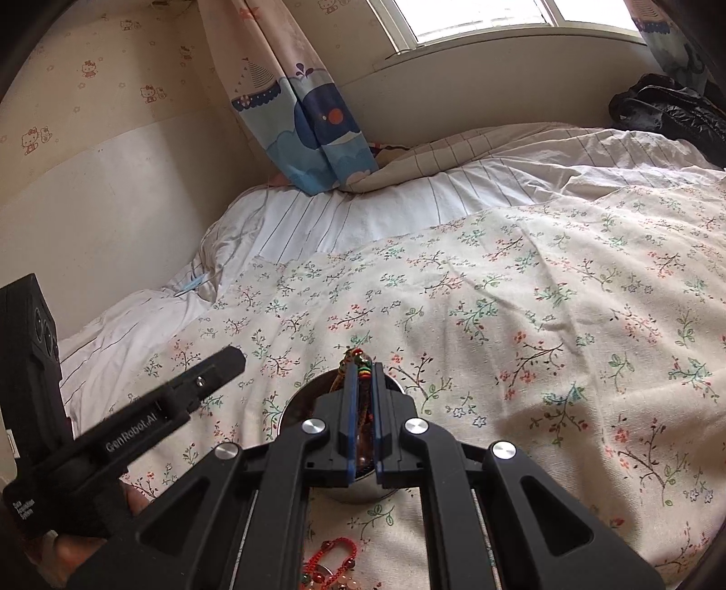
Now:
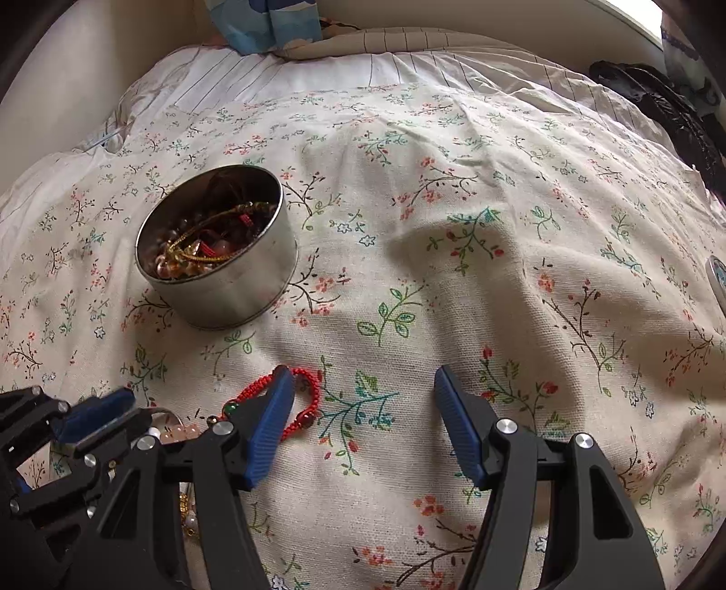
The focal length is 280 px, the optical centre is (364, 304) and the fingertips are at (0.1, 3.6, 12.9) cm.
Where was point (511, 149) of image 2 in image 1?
[585, 289]
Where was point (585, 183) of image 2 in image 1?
[651, 293]
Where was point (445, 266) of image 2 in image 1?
[545, 440]
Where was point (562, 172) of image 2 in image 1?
[630, 289]
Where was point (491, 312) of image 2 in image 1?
[580, 473]
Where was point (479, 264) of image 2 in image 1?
[571, 436]
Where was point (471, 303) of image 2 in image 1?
[565, 468]
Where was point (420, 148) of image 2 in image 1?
[510, 319]
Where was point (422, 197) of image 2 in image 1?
[520, 378]
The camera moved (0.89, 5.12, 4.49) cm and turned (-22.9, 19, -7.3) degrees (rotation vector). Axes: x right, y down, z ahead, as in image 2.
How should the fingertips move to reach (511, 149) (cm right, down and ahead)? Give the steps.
In image 1: (585, 289)
Lens distortion: too large to triangulate
Estimated depth ≈ 17.9 cm
Right of the camera ≈ 11.9 cm
Down from the camera ≈ -12.7 cm
Offset = (right, down, depth) − fingertips = (11.9, -12.7, 17.9) − (0.1, 3.6, 12.9) = (11.8, -16.3, 5.0) cm
Between the fingers? no
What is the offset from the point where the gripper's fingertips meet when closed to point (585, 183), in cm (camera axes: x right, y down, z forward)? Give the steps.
In image 1: (651, 293)
Lens distortion: too large to triangulate
Estimated depth ≈ 16.8 cm
Right of the camera ≈ 19.1 cm
Down from the camera ≈ -10.6 cm
Offset = (right, down, depth) − fingertips = (19.1, -10.6, 16.8) − (0.1, 3.6, 12.9) = (19.0, -14.2, 3.9) cm
Between the fingers? no
